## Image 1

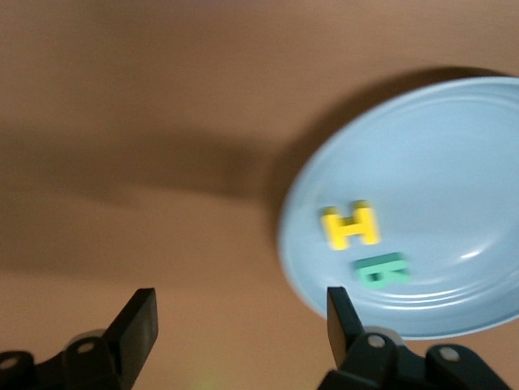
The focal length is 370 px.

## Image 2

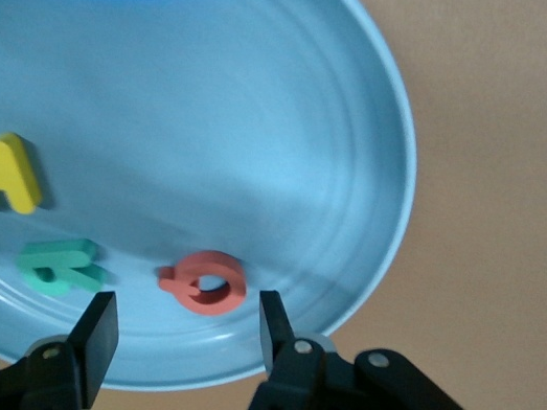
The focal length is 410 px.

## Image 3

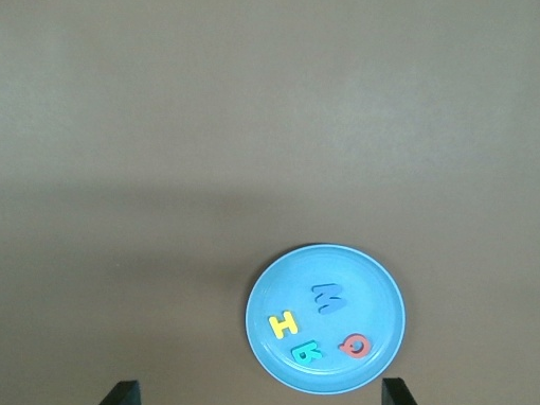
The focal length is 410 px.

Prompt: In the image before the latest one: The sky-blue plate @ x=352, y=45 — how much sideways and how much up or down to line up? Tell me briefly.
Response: You'd go 0.050 meters to the right and 0.098 meters up.

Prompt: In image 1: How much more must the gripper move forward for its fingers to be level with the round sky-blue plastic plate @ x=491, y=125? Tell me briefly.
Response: Estimated 0.046 meters.

